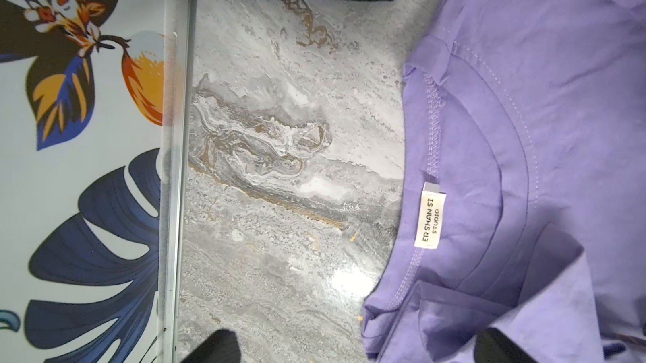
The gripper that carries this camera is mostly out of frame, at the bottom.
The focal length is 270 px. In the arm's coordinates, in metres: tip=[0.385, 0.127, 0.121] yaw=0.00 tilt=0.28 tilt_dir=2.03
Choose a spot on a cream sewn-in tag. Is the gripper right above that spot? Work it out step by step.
Cream sewn-in tag: at (433, 198)
Going straight down, the gripper lands at: (376, 230)
Offset right in the picture ≈ 0.041 m
Offset up in the picture ≈ 0.025 m
Picture right, in the arm's axes = (cos(yaw), sin(yaw)) = (cos(0.00), sin(0.00)) = (1.000, 0.000)
Picture up, in the arm's axes = (-sin(yaw), cos(yaw)) = (0.000, 1.000)
Move = offset right × picture right + offset up × picture up = 0.041 × (1.000, 0.000) + 0.025 × (0.000, 1.000) = (0.041, 0.025) m
Goal = tip + move = (0.385, 0.127) + (0.041, 0.025) = (0.426, 0.152) m
Length of the move = √(0.041² + 0.025²) = 0.048 m
Lined up (within 0.02 m)? 0.048 ≥ 0.02, so no
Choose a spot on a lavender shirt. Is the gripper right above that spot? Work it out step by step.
Lavender shirt: at (576, 94)
Going straight down, the gripper lands at: (376, 230)
Offset right in the picture ≈ 0.122 m
Offset up in the picture ≈ 0.089 m
Picture right, in the arm's axes = (cos(yaw), sin(yaw)) = (cos(0.00), sin(0.00)) = (1.000, 0.000)
Picture up, in the arm's axes = (-sin(yaw), cos(yaw)) = (0.000, 1.000)
Move = offset right × picture right + offset up × picture up = 0.122 × (1.000, 0.000) + 0.089 × (0.000, 1.000) = (0.122, 0.089) m
Goal = tip + move = (0.385, 0.127) + (0.122, 0.089) = (0.507, 0.216) m
Length of the move = √(0.122² + 0.089²) = 0.151 m
Lined up (within 0.02 m)? 0.151 ≥ 0.02, so no
